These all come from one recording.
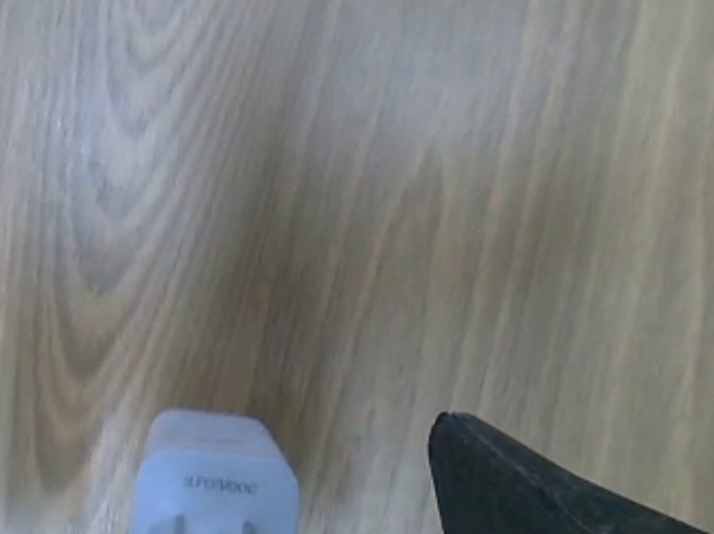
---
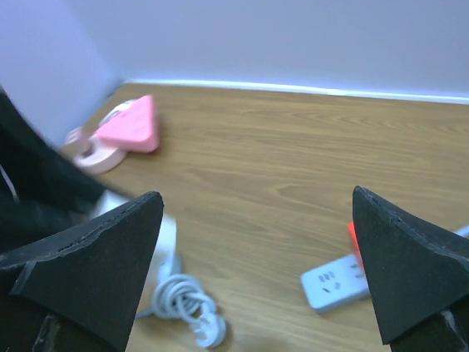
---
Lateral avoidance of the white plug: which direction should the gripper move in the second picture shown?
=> left
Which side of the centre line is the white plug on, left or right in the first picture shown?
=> left
